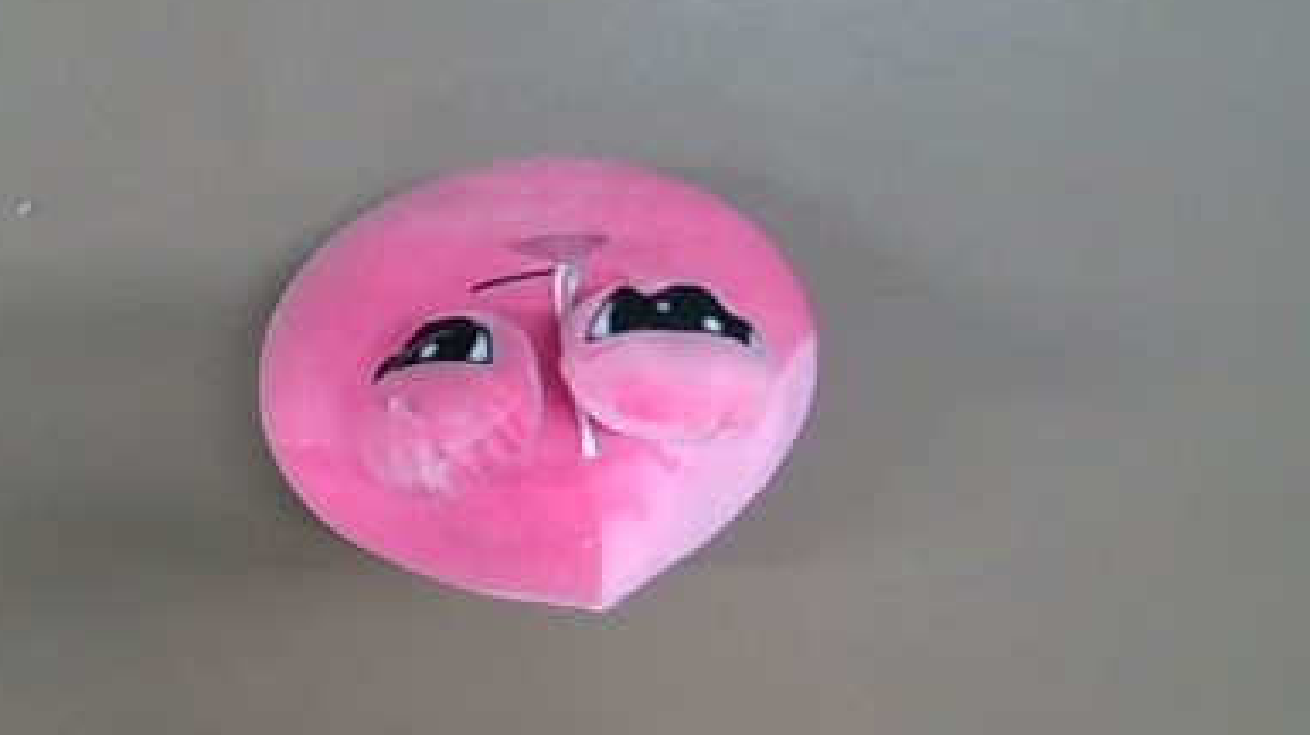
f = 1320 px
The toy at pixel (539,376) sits 35 centimetres from the camera.
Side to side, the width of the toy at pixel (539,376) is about 16 centimetres.
